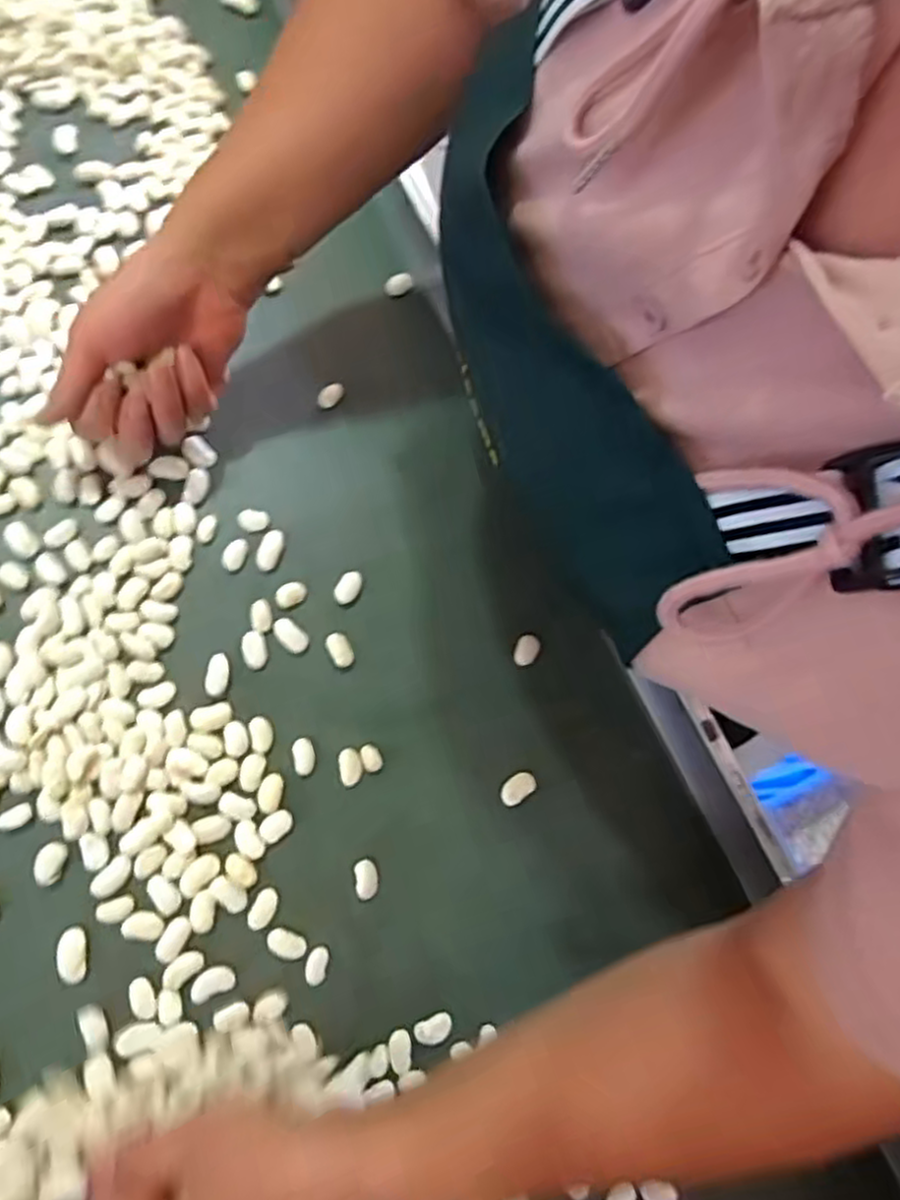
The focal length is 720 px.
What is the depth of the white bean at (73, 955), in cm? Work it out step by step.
Edges: (71, 927), (71, 985)
True span ≈ 3.0 cm
Apparent span = 985 − 927 = 58 px
Distance = focal length × true span / apparent span = 720 × 3.0 / 58 = 37.2 cm
